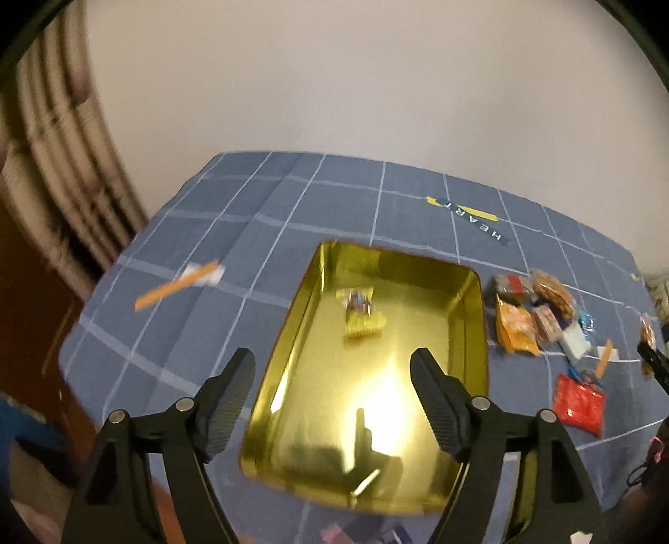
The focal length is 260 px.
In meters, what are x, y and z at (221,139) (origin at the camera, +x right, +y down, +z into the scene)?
(-0.271, -0.351, 0.510)

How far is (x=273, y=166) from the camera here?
1.544 feet

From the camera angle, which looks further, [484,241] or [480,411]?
[484,241]

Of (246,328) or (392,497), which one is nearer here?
(392,497)

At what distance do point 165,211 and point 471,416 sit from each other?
0.526 m

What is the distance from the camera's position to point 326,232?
1.144 feet

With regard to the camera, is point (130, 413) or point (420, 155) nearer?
point (130, 413)

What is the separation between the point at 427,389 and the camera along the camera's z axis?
0.087 meters

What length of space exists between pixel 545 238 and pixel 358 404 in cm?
44.0

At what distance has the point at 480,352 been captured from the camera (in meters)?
0.199

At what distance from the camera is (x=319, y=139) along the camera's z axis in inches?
18.61

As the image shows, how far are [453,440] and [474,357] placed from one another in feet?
0.571

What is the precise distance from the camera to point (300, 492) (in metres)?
0.131

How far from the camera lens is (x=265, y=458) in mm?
180

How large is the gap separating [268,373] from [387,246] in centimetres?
22.4

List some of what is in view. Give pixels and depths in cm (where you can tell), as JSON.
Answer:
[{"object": "orange stick packet", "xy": [175, 285], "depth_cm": 29.5}, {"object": "red packet", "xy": [578, 404]}, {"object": "gold tin tray", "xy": [477, 317], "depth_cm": 22.1}]

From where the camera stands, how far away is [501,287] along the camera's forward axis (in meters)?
0.247

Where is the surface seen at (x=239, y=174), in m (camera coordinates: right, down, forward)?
(-0.189, -0.222, 0.460)
